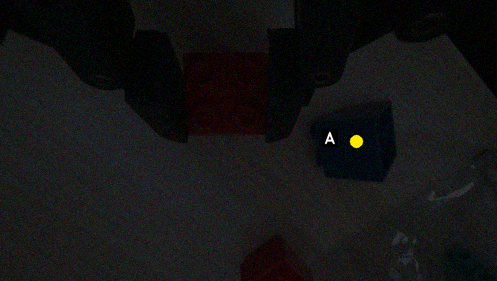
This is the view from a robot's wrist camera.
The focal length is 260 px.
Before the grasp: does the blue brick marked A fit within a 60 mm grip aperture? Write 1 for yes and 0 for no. 1
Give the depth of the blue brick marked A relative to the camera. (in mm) 117 mm
